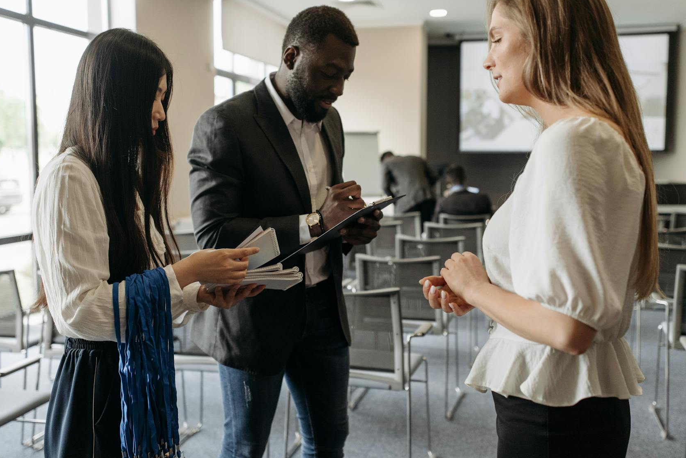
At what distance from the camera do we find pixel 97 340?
1.29m

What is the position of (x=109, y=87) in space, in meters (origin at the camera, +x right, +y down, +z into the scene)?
(-0.50, -0.31, 1.29)

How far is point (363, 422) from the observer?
333 cm

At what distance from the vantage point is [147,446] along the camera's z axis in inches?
50.3

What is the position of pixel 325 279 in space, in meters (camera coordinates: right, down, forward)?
(-0.05, 0.15, 1.81)

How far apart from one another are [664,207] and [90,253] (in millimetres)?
10149

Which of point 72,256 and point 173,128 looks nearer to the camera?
point 72,256

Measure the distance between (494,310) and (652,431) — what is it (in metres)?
2.70

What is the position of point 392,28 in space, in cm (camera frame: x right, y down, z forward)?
(85, -346, 1043)

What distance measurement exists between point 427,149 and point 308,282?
11095mm

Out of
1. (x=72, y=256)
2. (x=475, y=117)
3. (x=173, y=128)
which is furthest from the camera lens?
(x=475, y=117)

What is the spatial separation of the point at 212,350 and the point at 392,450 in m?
1.61

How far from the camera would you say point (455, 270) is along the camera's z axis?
114 cm

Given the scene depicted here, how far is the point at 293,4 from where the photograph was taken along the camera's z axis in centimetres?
876

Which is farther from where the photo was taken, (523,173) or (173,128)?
(173,128)

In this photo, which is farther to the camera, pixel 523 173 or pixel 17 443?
pixel 17 443

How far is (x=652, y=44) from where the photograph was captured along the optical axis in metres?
10.8

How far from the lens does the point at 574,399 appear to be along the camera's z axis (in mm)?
1005

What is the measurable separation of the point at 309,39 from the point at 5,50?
4.36 m

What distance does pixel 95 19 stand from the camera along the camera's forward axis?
6.08 m

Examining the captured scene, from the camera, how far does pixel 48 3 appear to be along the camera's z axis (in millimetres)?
5443

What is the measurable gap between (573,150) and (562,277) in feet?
0.62

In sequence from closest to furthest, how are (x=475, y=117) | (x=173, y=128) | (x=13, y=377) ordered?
(x=13, y=377) < (x=173, y=128) < (x=475, y=117)
